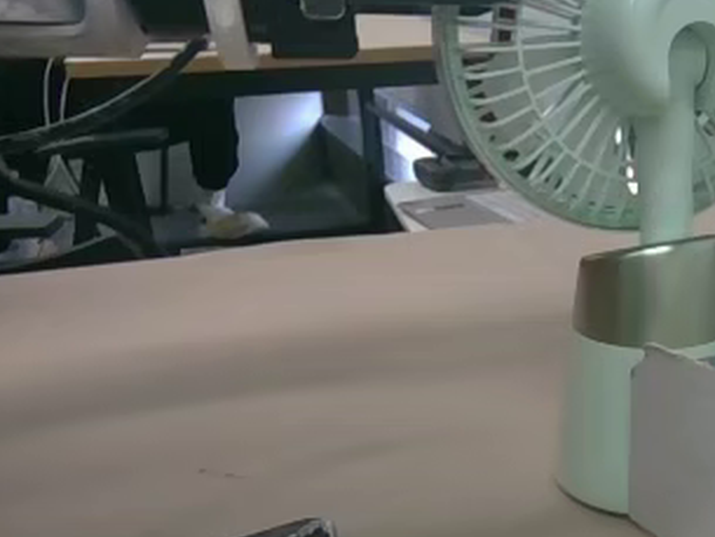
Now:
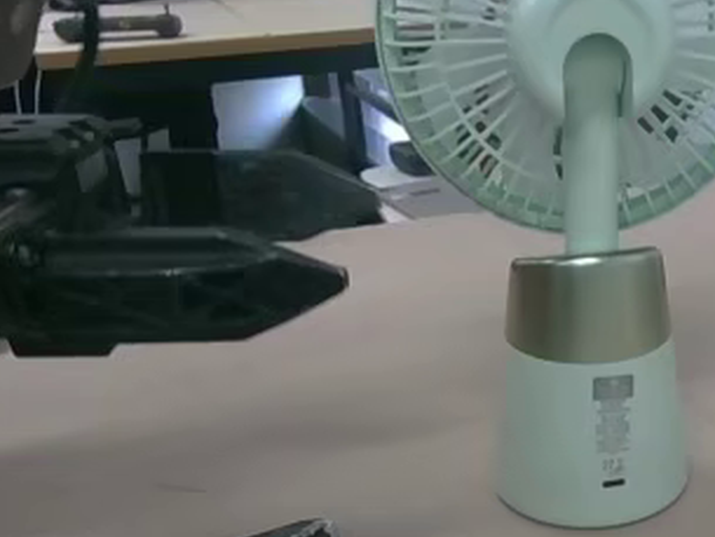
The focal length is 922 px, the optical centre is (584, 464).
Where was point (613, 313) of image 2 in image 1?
[684, 299]
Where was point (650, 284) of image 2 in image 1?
out of view
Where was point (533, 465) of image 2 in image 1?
[593, 453]
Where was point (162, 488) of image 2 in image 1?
[214, 468]
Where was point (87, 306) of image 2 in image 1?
moved
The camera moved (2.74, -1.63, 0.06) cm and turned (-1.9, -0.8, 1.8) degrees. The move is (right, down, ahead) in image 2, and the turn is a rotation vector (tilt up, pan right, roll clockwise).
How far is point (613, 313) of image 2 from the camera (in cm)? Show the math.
Same point in image 1: (684, 299)
Lens distortion: small
Without the rotation = (684, 299) rotated by (1.9, 0.8, -1.8) degrees = (692, 264)
Disparity in x = 692 − 613 = 79 px
Pixels from centre = 692 − 584 = 108 px
Depth = (focal length × move right − pixels from centre × move ahead) / disparity = (922 × 2.74 − 108 × 0.06) / 79 = (2526.28 − 6.48) / 79 = 2519.8 / 79 = 31.9 cm
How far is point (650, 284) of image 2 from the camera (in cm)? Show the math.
Same point in image 1: out of view, so can't triangulate
Depth ≈ 32.3 cm
